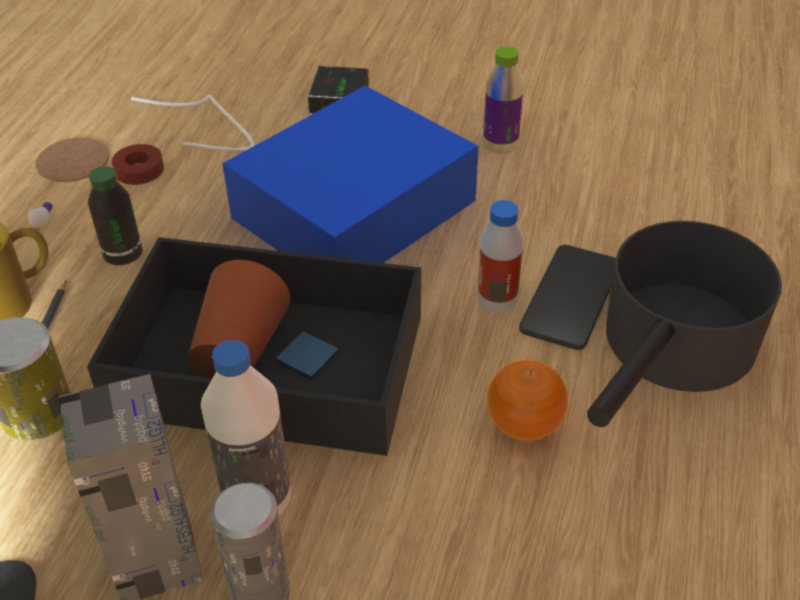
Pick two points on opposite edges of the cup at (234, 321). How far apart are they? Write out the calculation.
True size ≈ 7.8 cm
Edge pixels: (201, 312), (273, 332)
Size in the image = √((273 − 201)² + (332 − 312)²) = 75 px
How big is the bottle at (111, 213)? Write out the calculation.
True size ≈ 12.3 cm
Edge pixels: (100, 167), (124, 264)
Size in the image = √((124 − 100)² + (264 − 167)²) = 100 px
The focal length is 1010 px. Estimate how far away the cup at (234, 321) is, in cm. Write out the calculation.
Distance = focal length × true size / size in the image = 1010 × 7.8 / 75 = 105.0 cm
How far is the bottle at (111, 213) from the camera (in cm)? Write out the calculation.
Distance = focal length × true size / size in the image = 1010 × 12.3 / 100 = 124.2 cm
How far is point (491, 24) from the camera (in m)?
1.628
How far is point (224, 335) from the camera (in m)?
1.017
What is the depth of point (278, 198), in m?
1.167
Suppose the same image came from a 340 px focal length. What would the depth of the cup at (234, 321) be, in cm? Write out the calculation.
Distance = focal length × true size / size in the image = 340 × 7.8 / 75 = 35.4 cm
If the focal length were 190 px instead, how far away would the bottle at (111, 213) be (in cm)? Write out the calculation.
Distance = focal length × true size / size in the image = 190 × 12.3 / 100 = 23.4 cm
